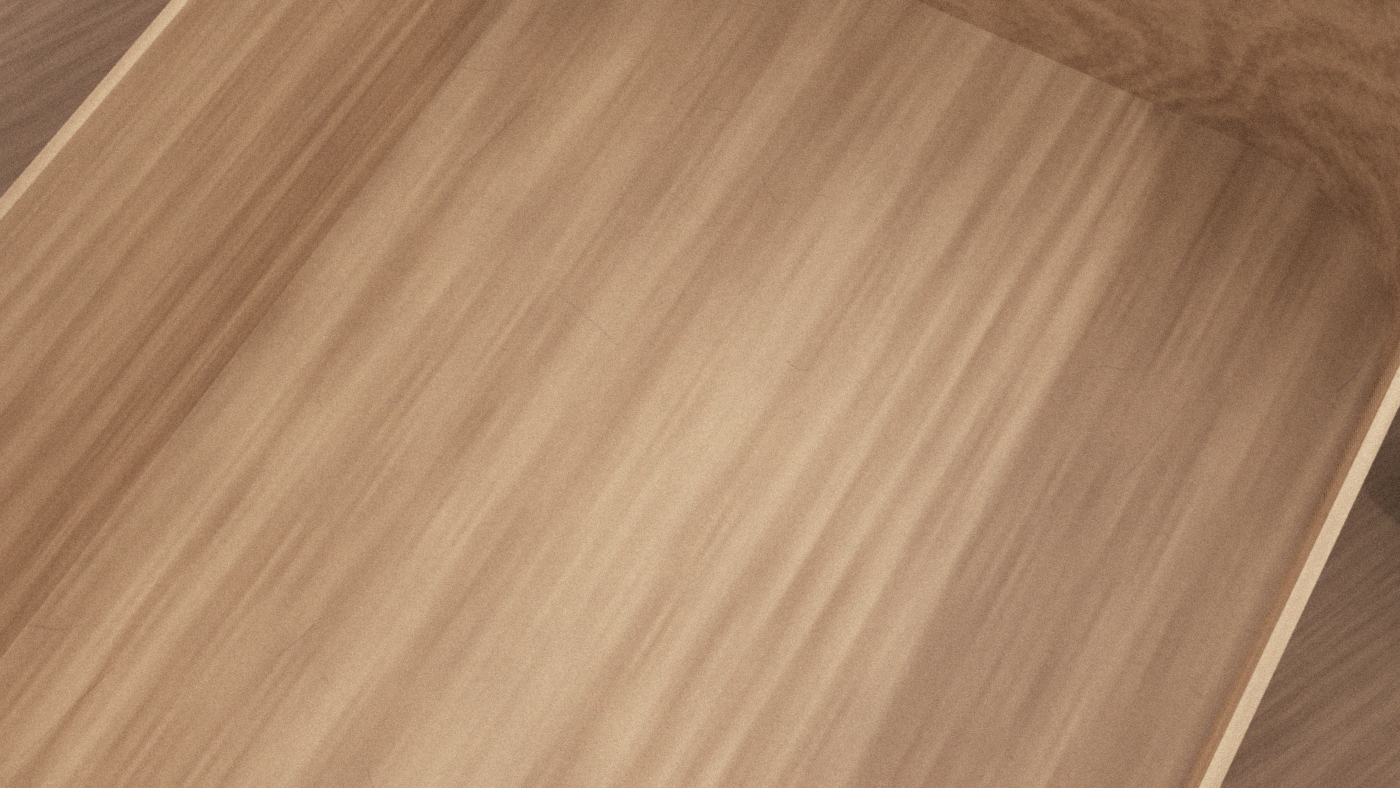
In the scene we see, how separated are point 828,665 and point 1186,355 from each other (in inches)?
3.36

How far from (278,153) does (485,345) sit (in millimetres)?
49

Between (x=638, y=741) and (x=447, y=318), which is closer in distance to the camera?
(x=638, y=741)

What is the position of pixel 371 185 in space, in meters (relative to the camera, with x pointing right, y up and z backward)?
(-0.058, 0.037, -0.422)

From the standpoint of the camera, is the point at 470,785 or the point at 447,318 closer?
the point at 470,785

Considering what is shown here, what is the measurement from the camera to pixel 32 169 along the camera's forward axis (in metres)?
0.322

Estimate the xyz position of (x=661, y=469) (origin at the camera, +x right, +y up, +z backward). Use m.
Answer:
(-0.006, -0.012, -0.394)

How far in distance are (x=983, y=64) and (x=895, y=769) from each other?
5.47 inches

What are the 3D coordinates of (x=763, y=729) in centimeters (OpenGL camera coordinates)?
(1.0, -5.2, -37.2)

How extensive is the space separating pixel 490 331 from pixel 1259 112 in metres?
0.141

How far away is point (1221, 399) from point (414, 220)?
142 mm

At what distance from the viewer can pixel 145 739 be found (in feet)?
1.210

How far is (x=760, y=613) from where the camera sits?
382mm

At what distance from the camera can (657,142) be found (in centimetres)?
42.8

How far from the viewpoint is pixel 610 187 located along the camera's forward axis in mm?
423

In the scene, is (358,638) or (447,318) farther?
(447,318)

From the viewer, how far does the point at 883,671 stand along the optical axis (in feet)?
1.237

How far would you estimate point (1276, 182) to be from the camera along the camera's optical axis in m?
0.426

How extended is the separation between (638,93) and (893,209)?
0.052 m

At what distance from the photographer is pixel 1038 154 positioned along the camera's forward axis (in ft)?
1.404

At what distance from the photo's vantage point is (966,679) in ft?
1.236
